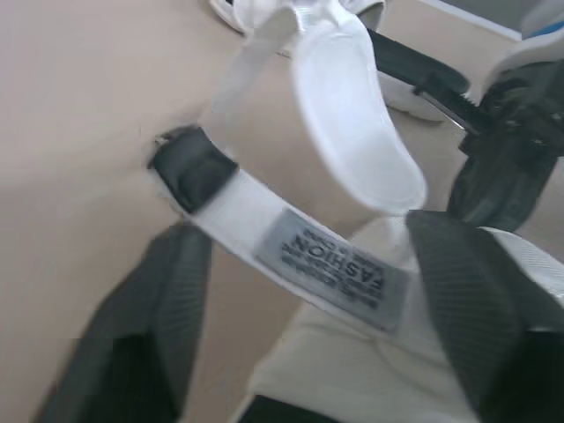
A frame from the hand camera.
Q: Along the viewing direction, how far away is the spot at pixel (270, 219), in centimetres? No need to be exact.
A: 9
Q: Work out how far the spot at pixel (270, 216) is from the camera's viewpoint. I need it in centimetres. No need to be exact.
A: 9
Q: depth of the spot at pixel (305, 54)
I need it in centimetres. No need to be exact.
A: 13
